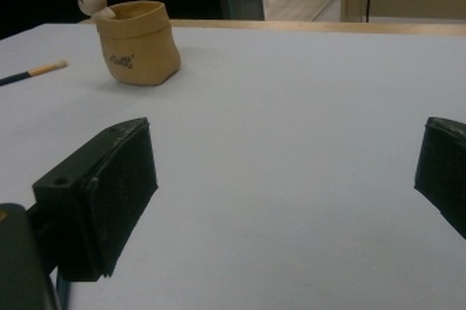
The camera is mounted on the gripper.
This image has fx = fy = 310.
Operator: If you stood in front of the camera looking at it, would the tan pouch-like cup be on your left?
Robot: no
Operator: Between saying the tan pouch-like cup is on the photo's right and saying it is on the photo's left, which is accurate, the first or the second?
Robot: the second
